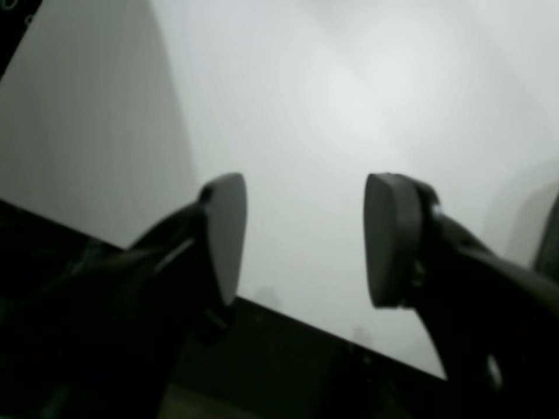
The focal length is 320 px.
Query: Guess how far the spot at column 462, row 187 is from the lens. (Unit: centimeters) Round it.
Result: About 20 centimeters.
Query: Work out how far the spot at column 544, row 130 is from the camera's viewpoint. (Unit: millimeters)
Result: About 204 millimeters.
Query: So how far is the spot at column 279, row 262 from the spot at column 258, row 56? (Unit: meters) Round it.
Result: About 0.14 meters.
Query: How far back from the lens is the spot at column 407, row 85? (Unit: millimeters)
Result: About 207 millimeters.
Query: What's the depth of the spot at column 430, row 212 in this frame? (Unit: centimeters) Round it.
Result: About 8 centimeters.
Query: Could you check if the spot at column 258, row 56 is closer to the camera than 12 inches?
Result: Yes.
